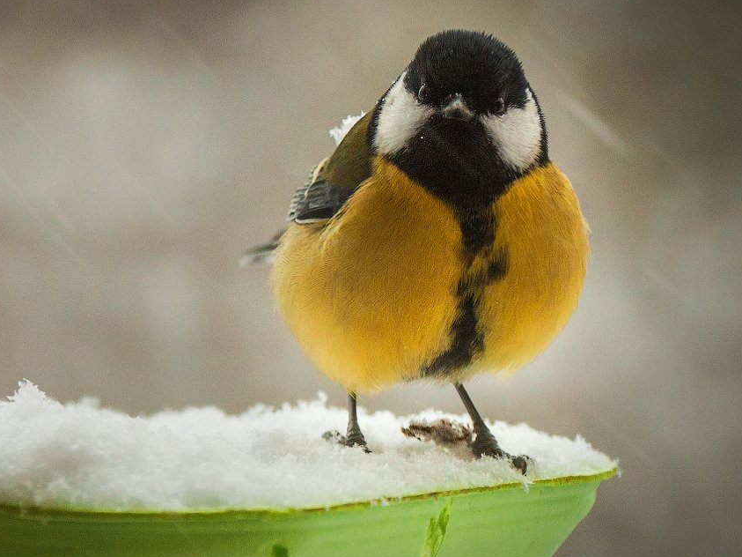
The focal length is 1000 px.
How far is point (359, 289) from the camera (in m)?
0.19
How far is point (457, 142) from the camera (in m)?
0.19
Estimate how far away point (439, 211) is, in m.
0.19
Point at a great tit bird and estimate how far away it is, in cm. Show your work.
Pixel: (432, 233)
Edges: (363, 449), (499, 40)
Apparent span = √((499 - 363)² + (449 - 40)²) = 431 px
True span ≈ 8.2 cm
Distance = focal length · true span / apparent span = 1000 · 8.2 / 431 = 19.0 cm
